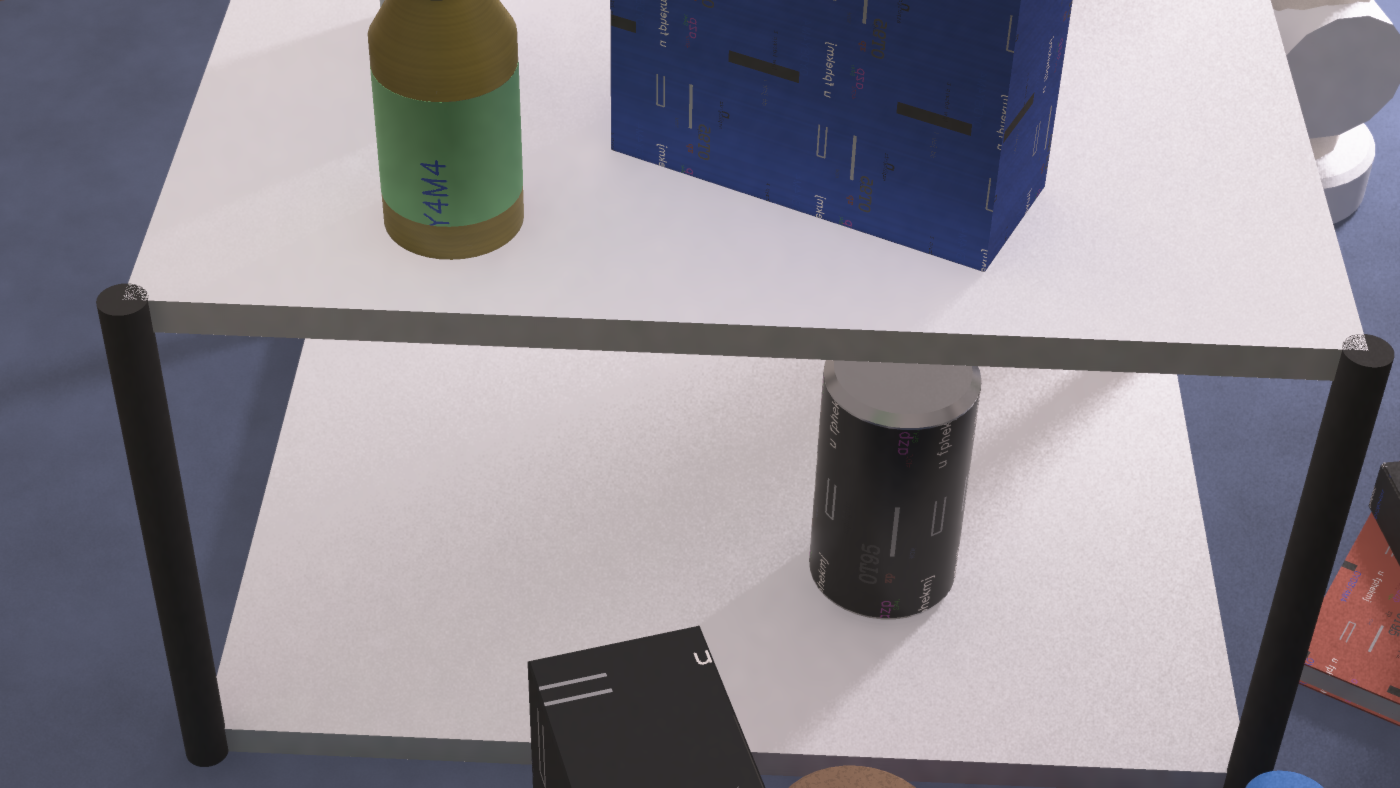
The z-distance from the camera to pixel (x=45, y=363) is 115 cm.
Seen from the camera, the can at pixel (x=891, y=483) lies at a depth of 95 cm.
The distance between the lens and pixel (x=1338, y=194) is 124 cm.
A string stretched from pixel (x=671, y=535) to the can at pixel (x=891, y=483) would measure 14 cm.
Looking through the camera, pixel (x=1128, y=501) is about 107 cm away.
